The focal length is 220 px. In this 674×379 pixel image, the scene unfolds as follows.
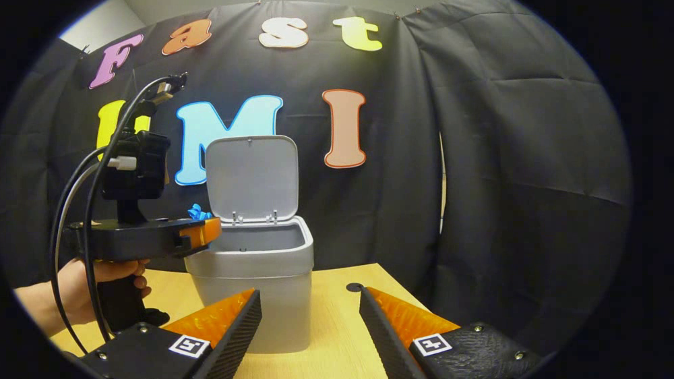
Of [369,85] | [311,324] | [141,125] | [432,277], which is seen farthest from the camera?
[432,277]

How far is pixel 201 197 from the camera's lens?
0.555m

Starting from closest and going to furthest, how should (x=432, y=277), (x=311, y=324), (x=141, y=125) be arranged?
(x=311, y=324) → (x=141, y=125) → (x=432, y=277)

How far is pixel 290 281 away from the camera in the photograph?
269 mm

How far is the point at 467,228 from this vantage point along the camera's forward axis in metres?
0.632

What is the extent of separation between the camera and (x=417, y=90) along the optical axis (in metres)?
0.697

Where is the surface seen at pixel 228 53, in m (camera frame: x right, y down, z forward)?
(-0.349, -0.547, 0.531)

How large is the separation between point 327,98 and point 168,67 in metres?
0.608

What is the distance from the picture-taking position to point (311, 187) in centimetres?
67.1

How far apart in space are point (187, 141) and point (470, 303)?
114.9 cm

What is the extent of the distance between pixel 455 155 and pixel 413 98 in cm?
27.7

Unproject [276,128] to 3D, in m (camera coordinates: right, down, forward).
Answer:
(-0.176, -0.207, 0.597)

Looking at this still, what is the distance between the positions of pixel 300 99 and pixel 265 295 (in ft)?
1.988

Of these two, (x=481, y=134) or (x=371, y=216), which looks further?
(x=371, y=216)

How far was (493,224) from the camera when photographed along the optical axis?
1.830 ft

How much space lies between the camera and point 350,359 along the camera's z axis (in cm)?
27.9

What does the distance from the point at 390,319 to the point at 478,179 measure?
26.88 inches

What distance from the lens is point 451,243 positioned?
684mm

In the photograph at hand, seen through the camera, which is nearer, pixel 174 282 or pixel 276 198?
pixel 276 198

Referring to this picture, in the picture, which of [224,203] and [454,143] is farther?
[454,143]

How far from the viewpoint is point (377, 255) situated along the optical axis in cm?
77.9

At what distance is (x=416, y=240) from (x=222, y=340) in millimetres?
798

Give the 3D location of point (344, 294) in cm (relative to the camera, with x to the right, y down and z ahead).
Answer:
(3.0, 32.9, 53.6)
